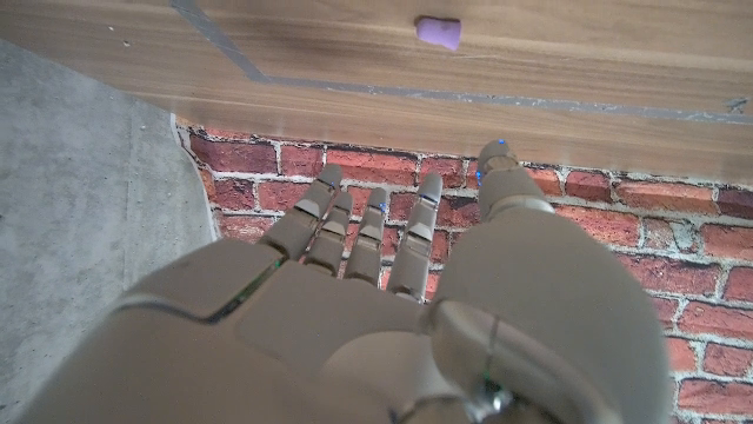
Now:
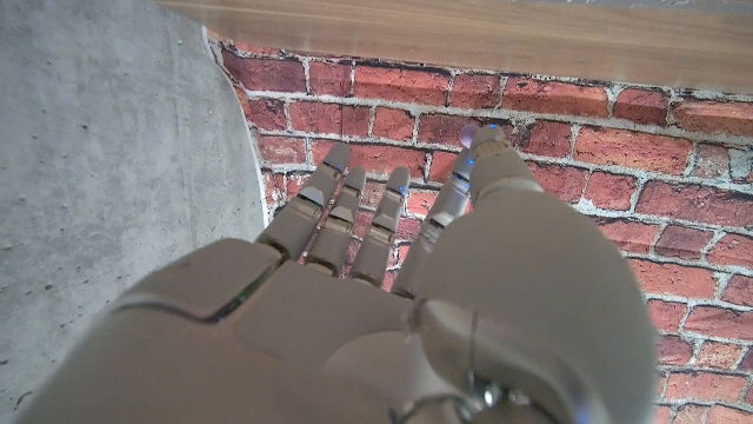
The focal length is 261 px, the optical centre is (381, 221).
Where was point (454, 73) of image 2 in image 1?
[421, 157]
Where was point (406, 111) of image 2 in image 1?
[377, 190]
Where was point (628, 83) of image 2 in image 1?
[573, 166]
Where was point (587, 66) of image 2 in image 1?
[537, 153]
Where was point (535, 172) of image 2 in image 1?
hidden
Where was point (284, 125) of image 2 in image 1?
[251, 204]
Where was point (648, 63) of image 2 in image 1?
[589, 151]
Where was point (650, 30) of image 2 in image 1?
[587, 127]
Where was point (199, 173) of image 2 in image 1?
[145, 260]
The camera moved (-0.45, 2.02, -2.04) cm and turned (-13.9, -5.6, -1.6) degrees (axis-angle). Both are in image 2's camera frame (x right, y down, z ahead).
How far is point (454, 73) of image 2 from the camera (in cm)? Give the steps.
In image 1: (421, 157)
Lens distortion: small, but non-square pixels can throw off triangulation
Estimated depth: about 50.5 cm
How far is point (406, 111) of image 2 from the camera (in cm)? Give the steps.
In image 1: (377, 190)
Lens distortion: small, but non-square pixels can throw off triangulation
Estimated depth: about 52.9 cm
